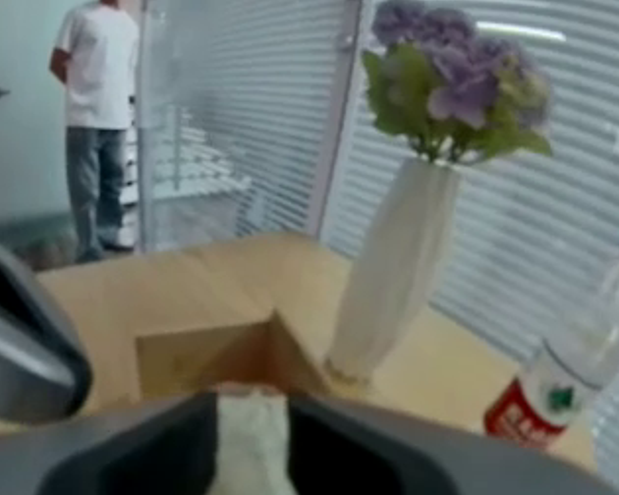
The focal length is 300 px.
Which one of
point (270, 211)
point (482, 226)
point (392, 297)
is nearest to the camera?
point (392, 297)

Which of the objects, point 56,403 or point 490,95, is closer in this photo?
point 56,403

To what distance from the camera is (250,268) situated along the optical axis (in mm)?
425

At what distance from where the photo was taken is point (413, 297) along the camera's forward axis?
0.227m

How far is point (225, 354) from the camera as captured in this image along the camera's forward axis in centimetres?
21.7

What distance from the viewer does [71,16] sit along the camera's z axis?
0.826m

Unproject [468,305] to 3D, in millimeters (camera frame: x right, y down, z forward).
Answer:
(246, 86, 444)

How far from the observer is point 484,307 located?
16.85 inches

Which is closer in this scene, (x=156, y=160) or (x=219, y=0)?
(x=219, y=0)

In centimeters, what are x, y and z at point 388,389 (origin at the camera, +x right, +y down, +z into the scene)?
(8.1, 13.9, 28.0)

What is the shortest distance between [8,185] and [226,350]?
207.8cm

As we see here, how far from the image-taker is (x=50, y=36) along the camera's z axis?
3.732ft

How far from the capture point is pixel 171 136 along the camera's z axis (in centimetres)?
96.2

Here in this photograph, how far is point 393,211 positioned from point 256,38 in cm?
62.5

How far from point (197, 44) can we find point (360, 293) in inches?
35.89

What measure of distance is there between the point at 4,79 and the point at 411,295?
2.226 m

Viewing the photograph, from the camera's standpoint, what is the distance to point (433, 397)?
0.937 ft

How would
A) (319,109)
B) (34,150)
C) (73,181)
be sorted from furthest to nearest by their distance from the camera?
(34,150)
(73,181)
(319,109)

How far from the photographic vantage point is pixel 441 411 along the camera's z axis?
0.888ft

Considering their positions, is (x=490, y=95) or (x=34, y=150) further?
(x=34, y=150)

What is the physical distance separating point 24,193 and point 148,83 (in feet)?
3.976

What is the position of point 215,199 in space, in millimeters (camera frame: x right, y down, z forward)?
(-278, -147, 847)

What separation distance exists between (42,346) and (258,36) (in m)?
0.749
